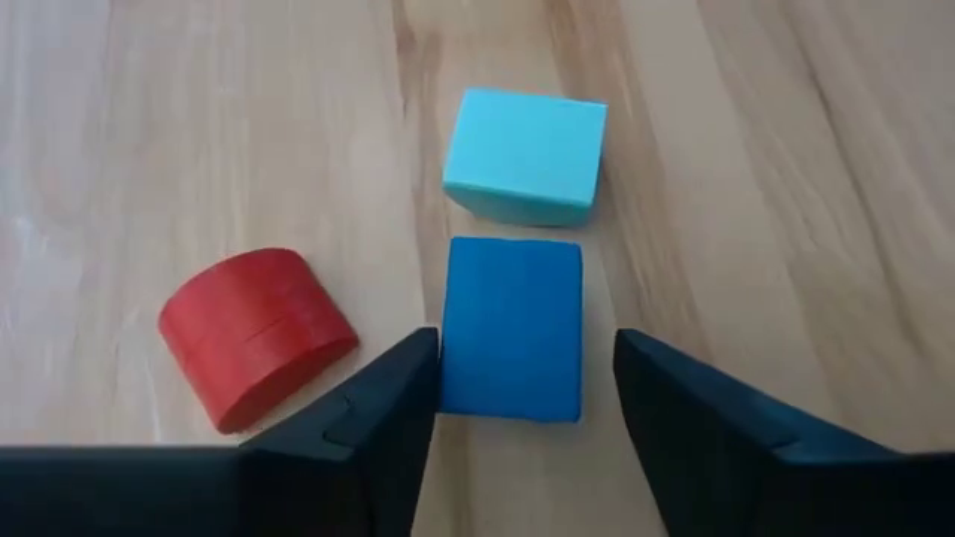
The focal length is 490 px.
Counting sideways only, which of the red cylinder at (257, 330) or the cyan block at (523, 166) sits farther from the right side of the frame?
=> The red cylinder
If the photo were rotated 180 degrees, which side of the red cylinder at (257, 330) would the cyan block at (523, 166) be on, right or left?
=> Left
